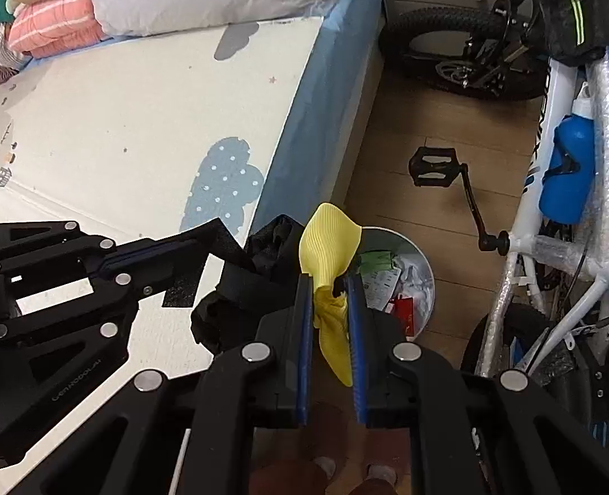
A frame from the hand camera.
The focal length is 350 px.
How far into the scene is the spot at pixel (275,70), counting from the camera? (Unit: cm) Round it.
It's roughly 44 centimeters from the lens.
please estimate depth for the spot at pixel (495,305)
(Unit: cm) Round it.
Maybe 51 centimeters.
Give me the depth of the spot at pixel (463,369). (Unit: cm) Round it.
Looks like 67 centimeters.
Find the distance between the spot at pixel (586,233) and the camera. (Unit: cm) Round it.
Estimated at 32 centimeters.
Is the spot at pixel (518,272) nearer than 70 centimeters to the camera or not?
Yep
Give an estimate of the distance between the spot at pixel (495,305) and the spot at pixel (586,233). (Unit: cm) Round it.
It comes to 22 centimeters.
